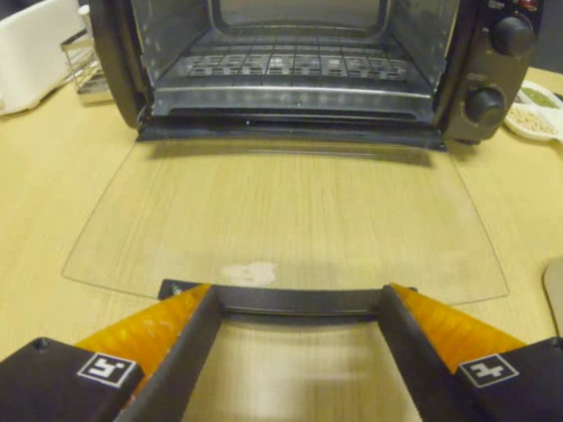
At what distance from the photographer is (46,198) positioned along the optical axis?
237mm

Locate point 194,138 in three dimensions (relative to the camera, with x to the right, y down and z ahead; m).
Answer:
(-0.077, -0.071, 0.268)

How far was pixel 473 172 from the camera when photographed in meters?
0.26

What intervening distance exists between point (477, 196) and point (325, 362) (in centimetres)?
19.7

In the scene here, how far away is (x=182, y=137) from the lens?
266 millimetres

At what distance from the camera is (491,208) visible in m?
0.23

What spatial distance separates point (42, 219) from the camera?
0.22m

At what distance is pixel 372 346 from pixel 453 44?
9.91 inches

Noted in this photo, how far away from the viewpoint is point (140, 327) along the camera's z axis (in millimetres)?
107

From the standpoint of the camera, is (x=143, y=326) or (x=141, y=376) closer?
(x=141, y=376)

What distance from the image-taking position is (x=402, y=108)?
0.26 metres

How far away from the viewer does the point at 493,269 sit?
0.632 feet

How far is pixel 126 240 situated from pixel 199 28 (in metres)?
0.30

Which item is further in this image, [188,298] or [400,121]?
[400,121]

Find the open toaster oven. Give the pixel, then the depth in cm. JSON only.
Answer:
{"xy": [305, 38], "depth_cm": 35.7}

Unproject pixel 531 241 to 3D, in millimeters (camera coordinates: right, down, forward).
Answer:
(201, 38, 202)

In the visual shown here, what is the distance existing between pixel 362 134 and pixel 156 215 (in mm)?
183

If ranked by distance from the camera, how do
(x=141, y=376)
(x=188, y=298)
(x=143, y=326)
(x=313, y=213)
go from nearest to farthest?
(x=141, y=376), (x=143, y=326), (x=188, y=298), (x=313, y=213)
